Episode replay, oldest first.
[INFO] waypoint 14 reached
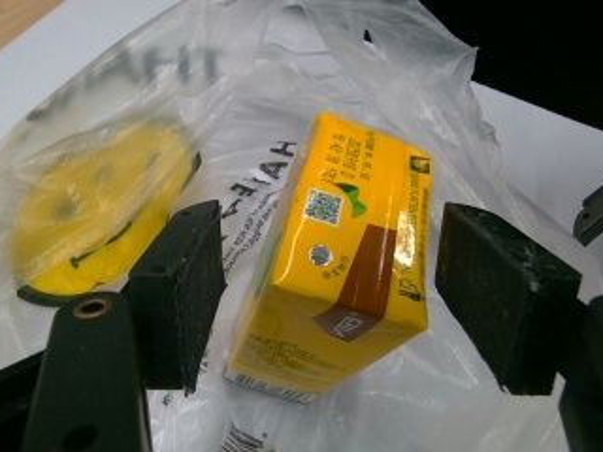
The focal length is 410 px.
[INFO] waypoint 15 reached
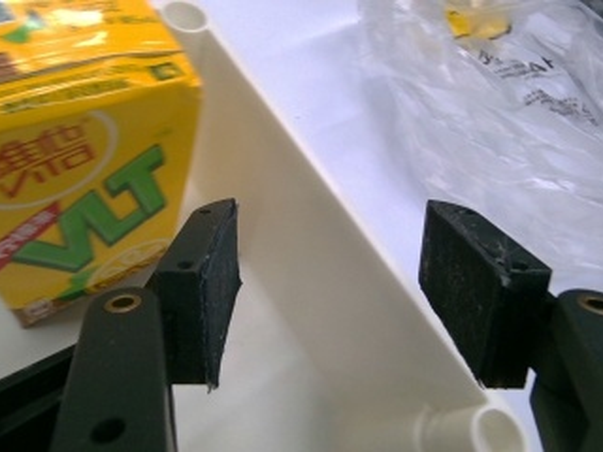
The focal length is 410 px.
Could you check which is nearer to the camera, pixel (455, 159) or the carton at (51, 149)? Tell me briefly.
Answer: The carton at (51, 149).
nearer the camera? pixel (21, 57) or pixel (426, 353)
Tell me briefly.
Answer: Looks like pixel (21, 57).
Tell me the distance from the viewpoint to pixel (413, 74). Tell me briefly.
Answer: It's roughly 215mm from the lens.
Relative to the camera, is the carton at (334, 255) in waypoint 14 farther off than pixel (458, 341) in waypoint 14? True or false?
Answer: False.
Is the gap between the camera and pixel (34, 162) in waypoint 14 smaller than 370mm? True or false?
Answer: True.
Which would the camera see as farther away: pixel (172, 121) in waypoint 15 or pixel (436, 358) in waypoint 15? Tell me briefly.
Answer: Pixel (436, 358) in waypoint 15, by depth.
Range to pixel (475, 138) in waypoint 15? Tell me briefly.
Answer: 238mm or so.
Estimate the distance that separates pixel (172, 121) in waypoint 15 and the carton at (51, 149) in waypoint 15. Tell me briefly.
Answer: My estimate is 30mm.
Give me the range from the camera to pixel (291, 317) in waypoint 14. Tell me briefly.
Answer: I'd say 110mm.
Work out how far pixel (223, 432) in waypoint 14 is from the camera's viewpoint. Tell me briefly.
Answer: 171mm.
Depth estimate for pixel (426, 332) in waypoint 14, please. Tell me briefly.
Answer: That's 215mm.
